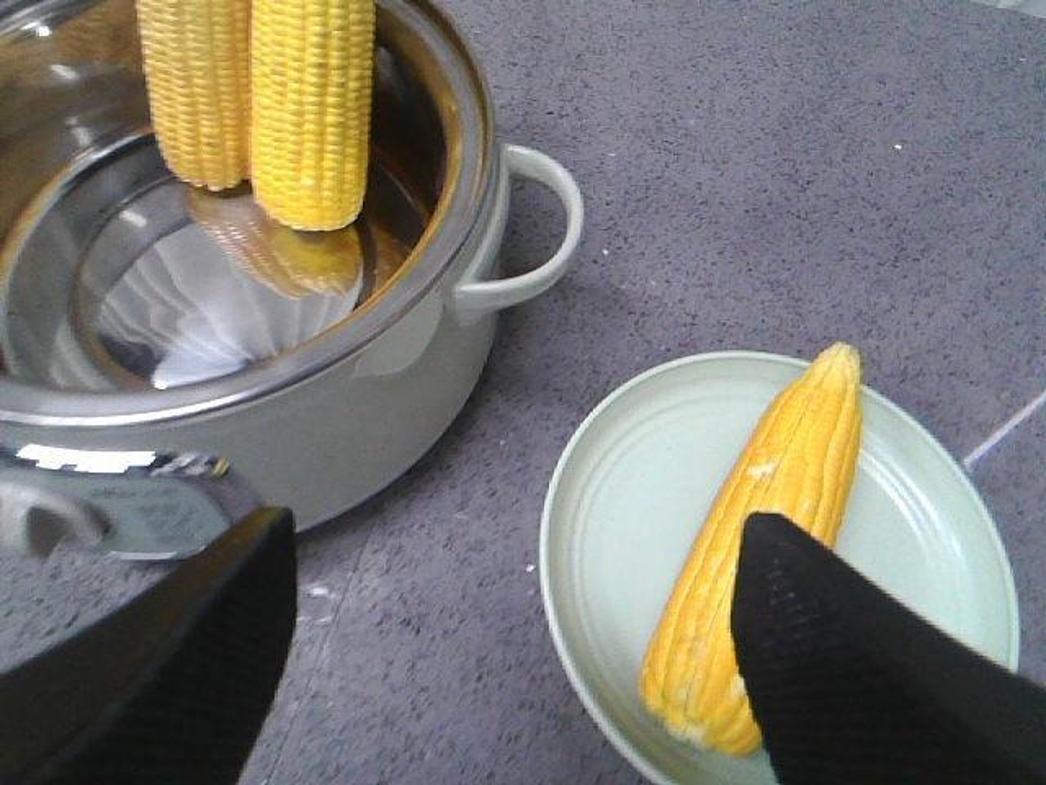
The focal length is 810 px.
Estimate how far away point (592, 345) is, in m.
0.421
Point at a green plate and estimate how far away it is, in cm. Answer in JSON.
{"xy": [644, 466], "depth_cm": 37.7}
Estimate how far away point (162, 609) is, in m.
0.086
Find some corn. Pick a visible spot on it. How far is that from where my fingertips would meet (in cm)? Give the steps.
Where the fingertips would meet: pixel (525, 567), depth ≈ 12.0 cm
Corn: pixel (311, 44), depth ≈ 31.2 cm
Forward = object depth - fingertip depth = 31.2 - 12.0 = 19.2 cm
Right of the fingertips ≈ -8.2 cm
Down from the fingertips ≈ -15.4 cm
Straight-line distance = √(forward² + right² + down²) = √(19.2² + (-8.2)² + (-15.4)²) = 25.9 cm
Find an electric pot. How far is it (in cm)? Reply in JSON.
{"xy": [187, 385], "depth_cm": 25.1}
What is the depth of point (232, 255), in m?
0.390
